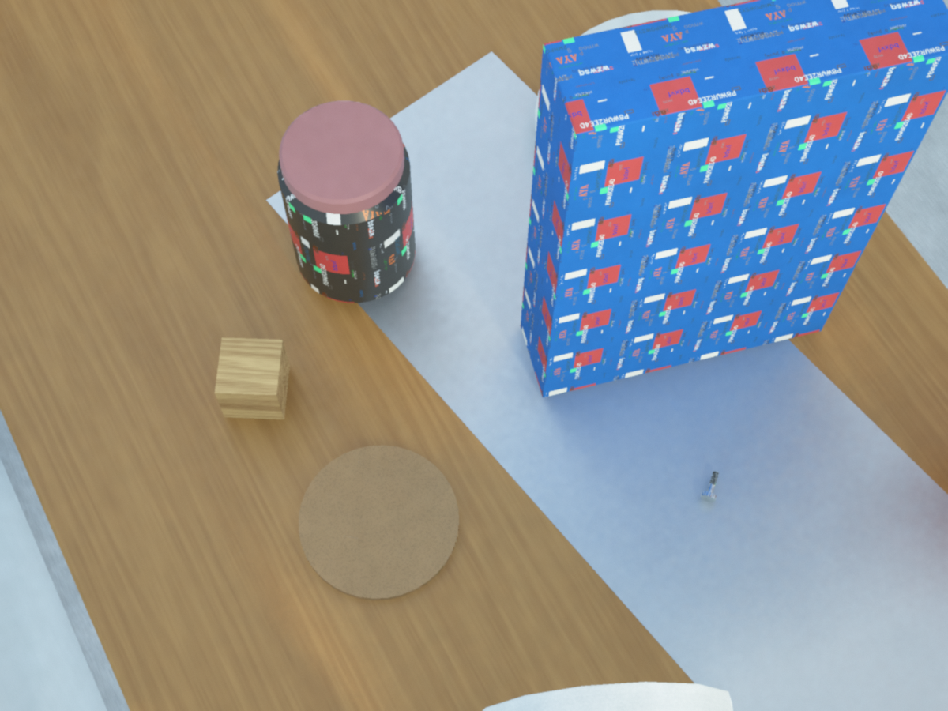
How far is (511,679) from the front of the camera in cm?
79.6

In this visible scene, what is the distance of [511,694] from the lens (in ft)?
2.600

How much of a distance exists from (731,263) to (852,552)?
0.672ft

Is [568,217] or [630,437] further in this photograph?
[630,437]

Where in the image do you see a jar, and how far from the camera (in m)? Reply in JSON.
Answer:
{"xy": [347, 201], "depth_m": 0.793}

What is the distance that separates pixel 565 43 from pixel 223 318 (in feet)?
1.189

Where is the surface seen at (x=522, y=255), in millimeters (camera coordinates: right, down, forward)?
(33, -69, 922)

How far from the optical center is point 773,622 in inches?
31.95

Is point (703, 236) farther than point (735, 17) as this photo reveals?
Yes

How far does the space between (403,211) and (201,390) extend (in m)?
0.180

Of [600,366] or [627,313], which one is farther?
[600,366]

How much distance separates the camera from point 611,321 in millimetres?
798

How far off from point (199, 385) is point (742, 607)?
1.228ft

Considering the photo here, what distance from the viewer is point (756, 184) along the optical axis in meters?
0.694

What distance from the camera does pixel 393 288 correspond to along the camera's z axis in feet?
2.954

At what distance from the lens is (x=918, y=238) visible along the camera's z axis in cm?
200.2

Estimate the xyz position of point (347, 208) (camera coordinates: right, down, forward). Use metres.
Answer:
(-0.075, -0.088, 0.797)

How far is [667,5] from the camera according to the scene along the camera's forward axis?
1018 mm

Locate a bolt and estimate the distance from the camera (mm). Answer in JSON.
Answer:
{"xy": [710, 490], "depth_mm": 841}
